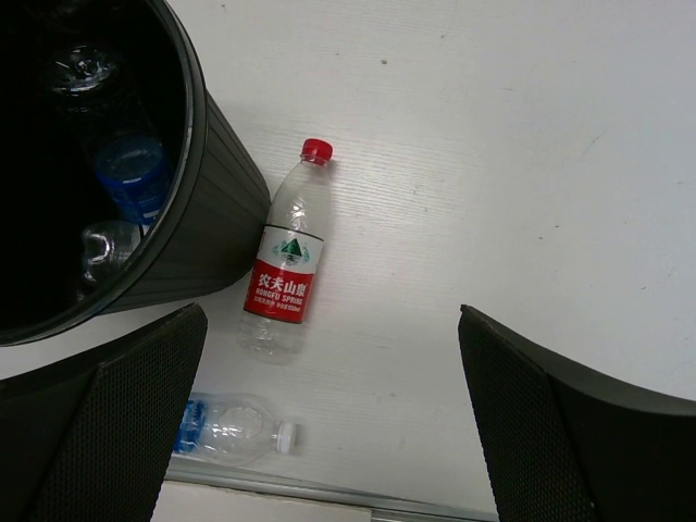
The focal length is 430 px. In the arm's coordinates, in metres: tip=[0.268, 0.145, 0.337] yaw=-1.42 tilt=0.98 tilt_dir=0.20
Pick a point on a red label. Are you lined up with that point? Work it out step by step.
Red label: pixel (278, 293)
Spot straight below the gripper: (366, 310)
Gap right in the image ≈ -0.083 m
Gap up in the image ≈ 0.017 m
Image right, in the arm's axes = (cos(yaw), sin(yaw)) = (cos(-1.42), sin(-1.42)) = (0.150, -0.989)
Image up, in the arm's axes = (-sin(yaw), cos(yaw)) = (0.989, 0.150)
Move = gap right × image right + gap up × image up = -0.083 × (0.150, -0.989) + 0.017 × (0.989, 0.150) = (0.004, 0.085) m
Target = tip + move = (0.268, 0.145) + (0.004, 0.085) = (0.272, 0.230) m
Distance to move = √(0.004² + 0.085²) = 0.085 m
Lined up (within 0.02 m)? 0.085 ≥ 0.02, so no
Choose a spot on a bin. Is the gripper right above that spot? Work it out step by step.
Bin: pixel (199, 247)
Spot straight below the gripper: (366, 310)
Gap right in the image ≈ -0.108 m
Gap up in the image ≈ 0.043 m
Image right, in the arm's axes = (cos(yaw), sin(yaw)) = (cos(-1.42), sin(-1.42)) = (0.150, -0.989)
Image up, in the arm's axes = (-sin(yaw), cos(yaw)) = (0.989, 0.150)
Move = gap right × image right + gap up × image up = -0.108 × (0.150, -0.989) + 0.043 × (0.989, 0.150) = (0.026, 0.113) m
Target = tip + move = (0.268, 0.145) + (0.026, 0.113) = (0.294, 0.258) m
Distance to move = √(0.026² + 0.113²) = 0.116 m
Lined up (within 0.02 m)? 0.116 ≥ 0.02, so no
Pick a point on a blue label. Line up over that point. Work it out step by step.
Blue label: pixel (191, 424)
Spot straight below the gripper: (366, 310)
Gap right in the image ≈ -0.176 m
Gap up in the image ≈ -0.117 m
Image right, in the arm's axes = (cos(yaw), sin(yaw)) = (cos(-1.42), sin(-1.42)) = (0.150, -0.989)
Image up, in the arm's axes = (-sin(yaw), cos(yaw)) = (0.989, 0.150)
Move = gap right × image right + gap up × image up = -0.176 × (0.150, -0.989) + (-0.117) × (0.989, 0.150) = (-0.142, 0.157) m
Target = tip + move = (0.268, 0.145) + (-0.142, 0.157) = (0.126, 0.302) m
Distance to move = √((-0.142)² + 0.157²) = 0.212 m
Lined up before the move (within 0.02 m)? 0.212 ≥ 0.02, so no
